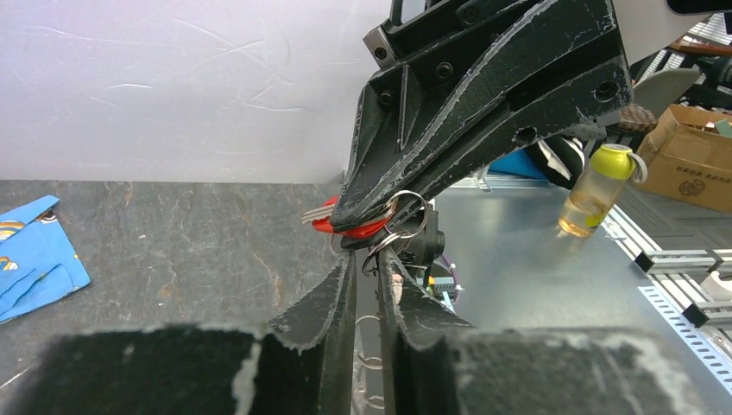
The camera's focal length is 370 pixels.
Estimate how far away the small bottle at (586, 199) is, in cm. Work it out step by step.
Actual size ~ 18.1 cm
Edges: (560, 226), (633, 153)
Apparent size = sqrt((633 - 560)**2 + (226 - 153)**2) = 103 px
Distance = focal length * actual size / apparent size = 370 * 18.1 / 103 = 65.0 cm
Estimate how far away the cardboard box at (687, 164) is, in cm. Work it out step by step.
Actual size ~ 57.1 cm
Edges: (680, 199), (700, 109)
Apparent size = sqrt((700 - 680)**2 + (199 - 109)**2) = 92 px
Distance = focal length * actual size / apparent size = 370 * 57.1 / 92 = 229.6 cm
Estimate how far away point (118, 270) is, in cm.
52.0
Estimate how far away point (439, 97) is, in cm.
16.1
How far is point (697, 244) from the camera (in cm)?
205.3
